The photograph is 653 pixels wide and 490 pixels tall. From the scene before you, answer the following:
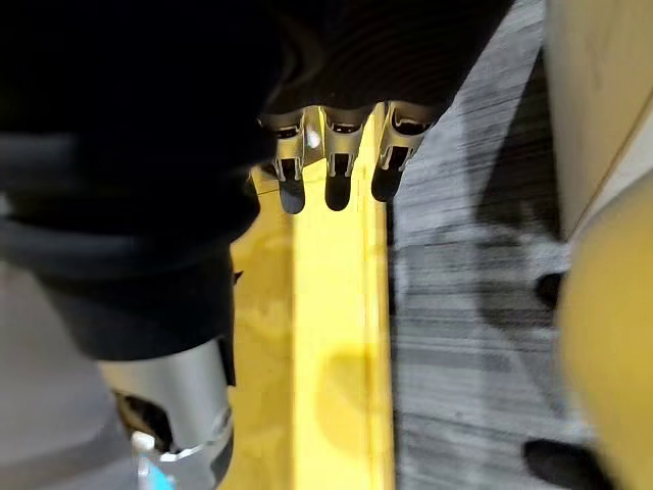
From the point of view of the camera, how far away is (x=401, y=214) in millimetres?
639

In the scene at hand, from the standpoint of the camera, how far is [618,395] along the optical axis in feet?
0.398

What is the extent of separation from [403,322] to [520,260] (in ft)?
0.773

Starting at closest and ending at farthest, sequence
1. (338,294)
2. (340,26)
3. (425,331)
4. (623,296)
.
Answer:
(340,26) < (623,296) < (338,294) < (425,331)

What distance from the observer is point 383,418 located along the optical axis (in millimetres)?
456

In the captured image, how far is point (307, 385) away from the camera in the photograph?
48.9 cm

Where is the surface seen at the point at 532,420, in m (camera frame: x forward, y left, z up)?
(0.490, -0.344, -0.262)

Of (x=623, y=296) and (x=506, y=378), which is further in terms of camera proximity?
(x=506, y=378)

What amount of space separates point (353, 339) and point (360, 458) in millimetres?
165

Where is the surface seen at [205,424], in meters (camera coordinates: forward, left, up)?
(0.074, 0.027, -0.040)

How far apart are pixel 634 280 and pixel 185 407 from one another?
163 mm

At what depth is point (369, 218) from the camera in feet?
1.496

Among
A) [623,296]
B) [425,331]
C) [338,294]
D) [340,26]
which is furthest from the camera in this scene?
[425,331]

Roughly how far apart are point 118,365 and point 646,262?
173mm

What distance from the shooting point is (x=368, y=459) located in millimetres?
429

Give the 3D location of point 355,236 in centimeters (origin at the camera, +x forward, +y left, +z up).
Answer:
(45.7, -5.5, 3.2)

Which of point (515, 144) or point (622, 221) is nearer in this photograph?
point (622, 221)

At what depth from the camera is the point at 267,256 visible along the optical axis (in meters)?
0.507

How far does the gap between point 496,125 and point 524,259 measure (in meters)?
0.246

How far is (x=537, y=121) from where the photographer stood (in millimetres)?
510

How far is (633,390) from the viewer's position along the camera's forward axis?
0.114 meters

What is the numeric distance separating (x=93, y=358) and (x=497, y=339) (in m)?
0.595

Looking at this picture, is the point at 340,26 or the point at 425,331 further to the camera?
the point at 425,331
